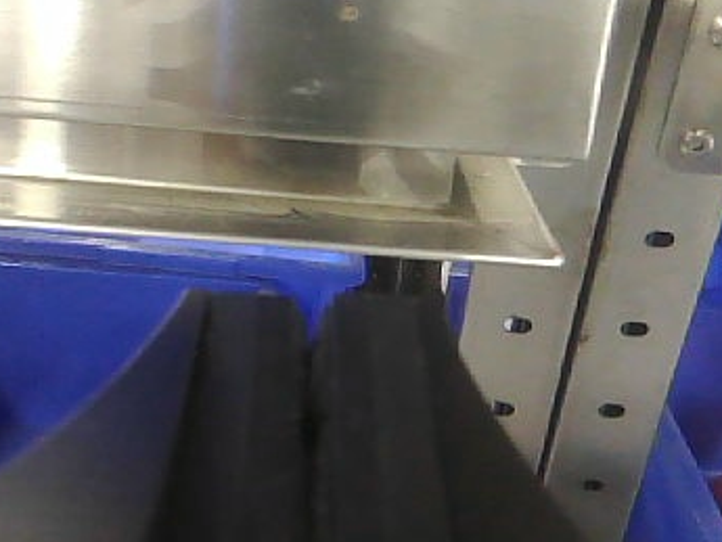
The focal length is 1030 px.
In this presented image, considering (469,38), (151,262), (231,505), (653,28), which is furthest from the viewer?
(151,262)

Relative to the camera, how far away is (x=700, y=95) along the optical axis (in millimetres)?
410

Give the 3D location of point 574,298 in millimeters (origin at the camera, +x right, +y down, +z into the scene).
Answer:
(94, 11, 471)

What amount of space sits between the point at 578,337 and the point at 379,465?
15.85 inches

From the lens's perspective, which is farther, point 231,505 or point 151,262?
point 151,262

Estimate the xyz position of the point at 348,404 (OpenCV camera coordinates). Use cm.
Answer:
(-0.1, 1.2, 9.9)

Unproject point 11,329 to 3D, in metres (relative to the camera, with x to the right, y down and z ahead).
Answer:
(-0.317, 0.054, 0.932)

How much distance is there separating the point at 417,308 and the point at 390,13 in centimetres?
14.8

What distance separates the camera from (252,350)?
111mm

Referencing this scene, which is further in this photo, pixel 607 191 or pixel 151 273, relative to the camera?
pixel 151 273

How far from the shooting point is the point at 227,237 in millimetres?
289

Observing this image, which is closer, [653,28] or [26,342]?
[653,28]

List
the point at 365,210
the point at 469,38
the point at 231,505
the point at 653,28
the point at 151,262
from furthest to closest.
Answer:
1. the point at 151,262
2. the point at 653,28
3. the point at 365,210
4. the point at 469,38
5. the point at 231,505

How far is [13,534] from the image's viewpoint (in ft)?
0.242

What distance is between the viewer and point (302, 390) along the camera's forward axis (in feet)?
0.343

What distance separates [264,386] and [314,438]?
1.1 centimetres

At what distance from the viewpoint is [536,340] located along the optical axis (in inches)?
18.96

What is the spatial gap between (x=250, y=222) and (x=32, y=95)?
0.067m

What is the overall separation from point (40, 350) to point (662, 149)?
0.673 meters

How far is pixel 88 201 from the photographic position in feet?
0.903

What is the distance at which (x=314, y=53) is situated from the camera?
253 millimetres

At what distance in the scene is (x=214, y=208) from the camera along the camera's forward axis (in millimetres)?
283

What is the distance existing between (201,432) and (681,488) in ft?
2.249
